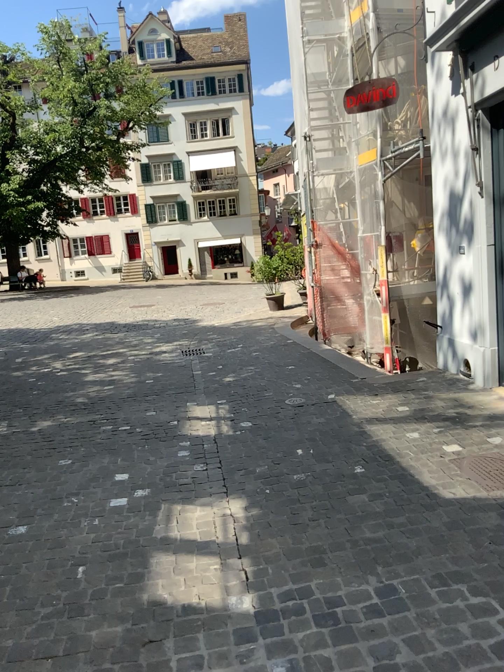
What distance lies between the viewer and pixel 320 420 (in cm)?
465

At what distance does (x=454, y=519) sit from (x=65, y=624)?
6.14ft

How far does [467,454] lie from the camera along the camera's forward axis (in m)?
3.63

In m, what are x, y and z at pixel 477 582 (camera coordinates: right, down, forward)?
(0.92, 1.02, 2.30)

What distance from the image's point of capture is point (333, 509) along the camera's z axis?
3096 mm

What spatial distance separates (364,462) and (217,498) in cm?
101

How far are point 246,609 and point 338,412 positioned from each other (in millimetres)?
2658

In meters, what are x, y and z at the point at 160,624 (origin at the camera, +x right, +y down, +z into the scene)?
(-0.37, 1.17, 2.25)

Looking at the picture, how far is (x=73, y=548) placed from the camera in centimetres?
291

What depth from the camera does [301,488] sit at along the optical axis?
3.41m

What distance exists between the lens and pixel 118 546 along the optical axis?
2.90 metres

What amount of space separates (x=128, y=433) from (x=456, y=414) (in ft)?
8.81

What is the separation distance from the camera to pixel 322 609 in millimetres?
2256

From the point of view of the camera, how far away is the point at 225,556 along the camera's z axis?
8.97 ft

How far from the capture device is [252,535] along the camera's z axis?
115 inches

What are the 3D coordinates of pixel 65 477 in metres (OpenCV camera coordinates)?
(-1.29, 0.99, 3.86)

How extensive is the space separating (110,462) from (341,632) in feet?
7.93
